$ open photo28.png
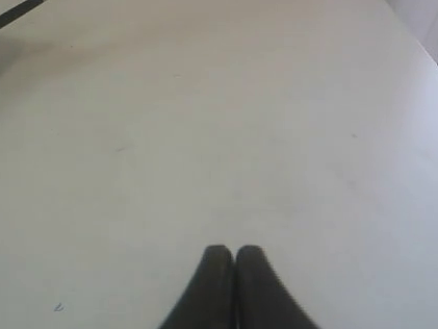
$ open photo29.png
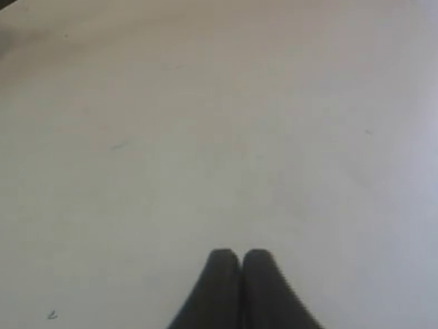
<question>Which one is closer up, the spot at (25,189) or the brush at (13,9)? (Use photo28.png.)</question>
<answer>spot at (25,189)</answer>
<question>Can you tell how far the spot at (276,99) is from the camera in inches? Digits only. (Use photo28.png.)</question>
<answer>18.3</answer>
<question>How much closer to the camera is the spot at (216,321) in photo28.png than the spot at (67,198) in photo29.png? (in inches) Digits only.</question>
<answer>10.6</answer>
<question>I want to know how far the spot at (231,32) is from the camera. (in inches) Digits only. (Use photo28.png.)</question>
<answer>22.7</answer>
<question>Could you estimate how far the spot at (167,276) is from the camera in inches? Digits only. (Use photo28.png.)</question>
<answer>12.0</answer>
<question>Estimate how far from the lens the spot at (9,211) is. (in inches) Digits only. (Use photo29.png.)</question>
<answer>13.6</answer>
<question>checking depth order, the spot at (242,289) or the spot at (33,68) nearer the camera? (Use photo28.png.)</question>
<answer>spot at (242,289)</answer>
